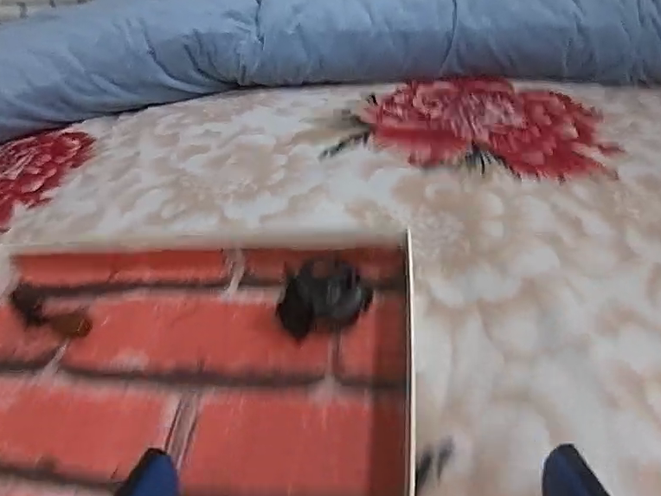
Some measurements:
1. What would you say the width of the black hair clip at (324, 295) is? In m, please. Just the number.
0.053
